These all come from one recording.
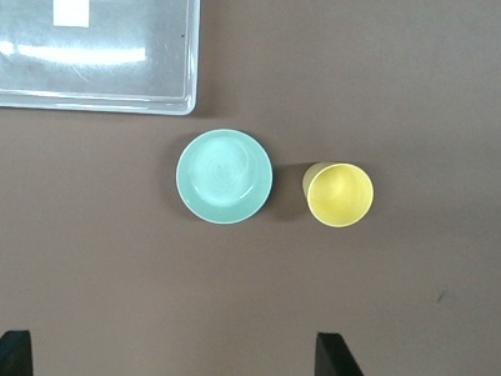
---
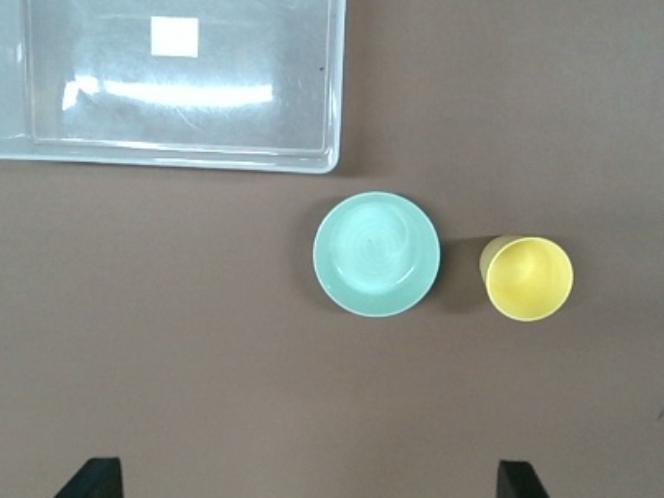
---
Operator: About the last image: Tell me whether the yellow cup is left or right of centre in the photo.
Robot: right
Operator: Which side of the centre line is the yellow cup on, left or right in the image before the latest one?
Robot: right
